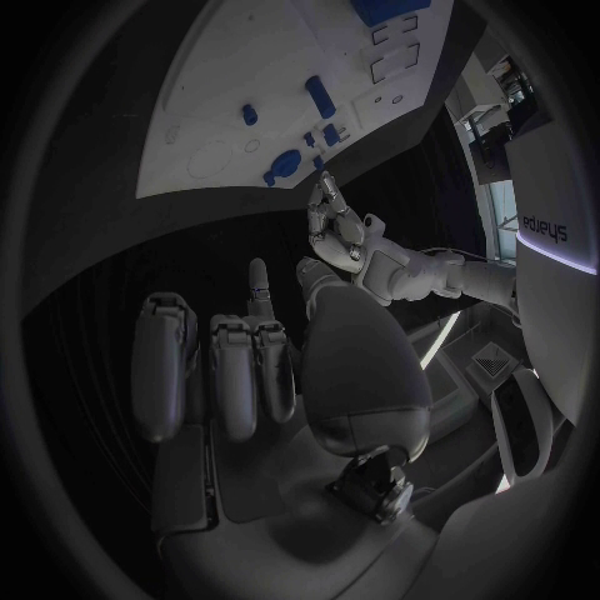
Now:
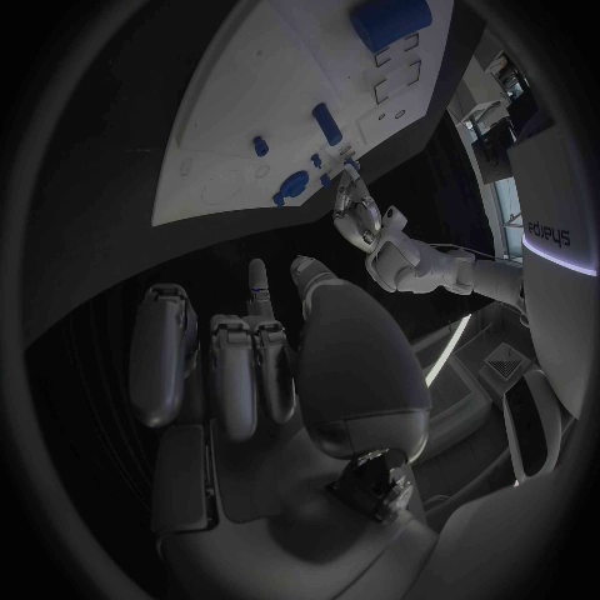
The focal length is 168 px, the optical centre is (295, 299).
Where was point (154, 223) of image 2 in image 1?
[138, 194]
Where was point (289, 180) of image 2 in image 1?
[280, 158]
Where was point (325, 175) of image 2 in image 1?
[318, 157]
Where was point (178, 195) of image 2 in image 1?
[163, 165]
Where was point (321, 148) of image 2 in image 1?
[315, 126]
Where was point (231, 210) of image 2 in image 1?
[220, 186]
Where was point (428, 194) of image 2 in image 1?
[422, 189]
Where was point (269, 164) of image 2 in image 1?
[259, 138]
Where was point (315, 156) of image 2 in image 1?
[308, 135]
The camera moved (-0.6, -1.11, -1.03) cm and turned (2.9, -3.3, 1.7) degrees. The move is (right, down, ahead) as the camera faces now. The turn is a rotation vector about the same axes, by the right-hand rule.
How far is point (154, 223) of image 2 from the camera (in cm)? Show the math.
Same point in image 1: (138, 194)
Lens distortion: too large to triangulate
Depth ~ 15.7 cm
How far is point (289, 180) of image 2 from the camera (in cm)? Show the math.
Same point in image 1: (280, 158)
Lens distortion: too large to triangulate
Depth ~ 27.6 cm
